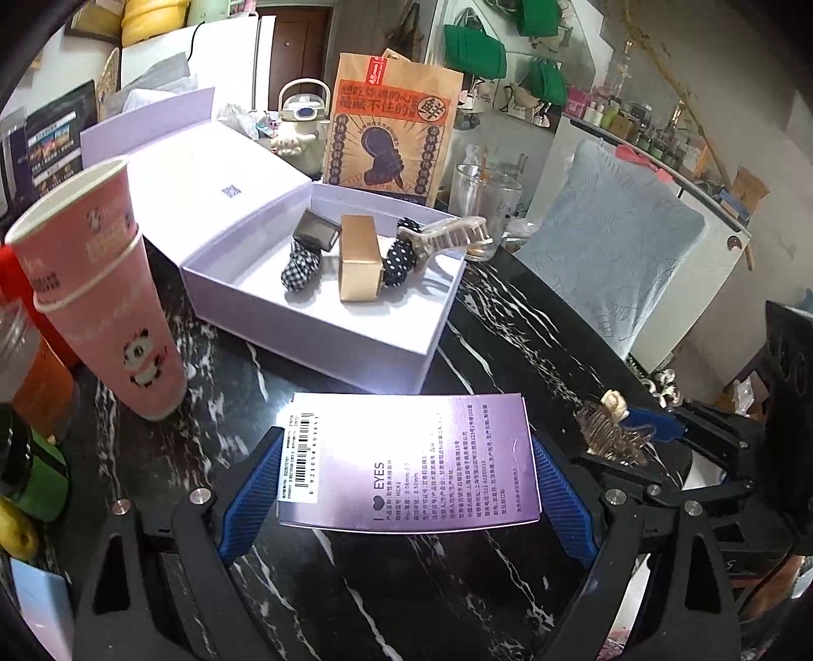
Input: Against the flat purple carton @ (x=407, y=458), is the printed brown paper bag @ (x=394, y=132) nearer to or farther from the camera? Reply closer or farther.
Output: Farther.
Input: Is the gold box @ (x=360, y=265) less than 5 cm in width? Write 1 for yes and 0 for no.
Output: 1
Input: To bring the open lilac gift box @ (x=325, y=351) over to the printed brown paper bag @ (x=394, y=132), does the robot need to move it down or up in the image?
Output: Up.
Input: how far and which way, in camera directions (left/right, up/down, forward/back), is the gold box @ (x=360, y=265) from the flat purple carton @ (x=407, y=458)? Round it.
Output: 4 cm left; 11 cm up; 16 cm forward.
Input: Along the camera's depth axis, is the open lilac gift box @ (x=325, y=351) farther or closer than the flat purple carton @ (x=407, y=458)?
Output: Farther.
